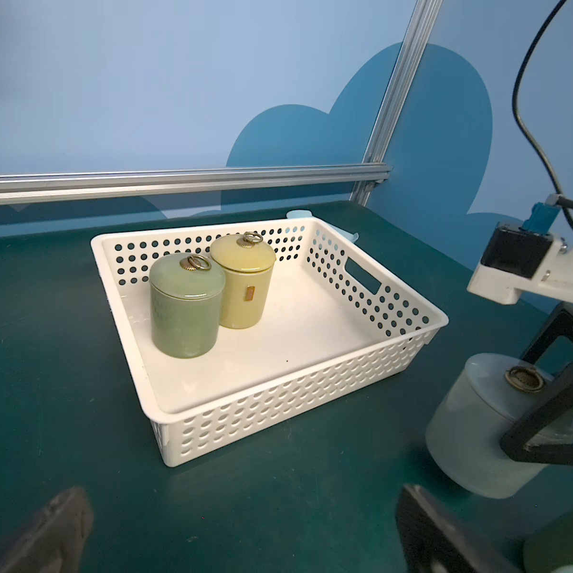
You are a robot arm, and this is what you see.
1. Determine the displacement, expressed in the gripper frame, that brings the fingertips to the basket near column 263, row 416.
Right: 1.7 centimetres / down: 11.9 centimetres / forward: 15.3 centimetres
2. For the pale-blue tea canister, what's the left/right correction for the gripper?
Right: 17.7 centimetres
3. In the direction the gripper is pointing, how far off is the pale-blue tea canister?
11.7 centimetres
